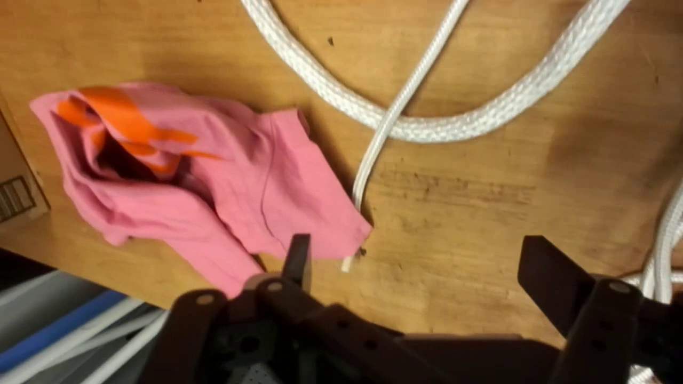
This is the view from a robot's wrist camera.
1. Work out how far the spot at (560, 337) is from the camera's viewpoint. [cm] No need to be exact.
approx. 25 centimeters
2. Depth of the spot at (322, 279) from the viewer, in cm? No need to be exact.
approx. 32 centimeters
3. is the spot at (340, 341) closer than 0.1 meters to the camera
yes
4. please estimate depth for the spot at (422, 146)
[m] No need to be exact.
approx. 0.23 meters
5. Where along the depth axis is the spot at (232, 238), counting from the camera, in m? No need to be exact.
approx. 0.32 meters
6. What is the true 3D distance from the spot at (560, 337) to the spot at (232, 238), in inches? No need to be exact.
approx. 10 inches
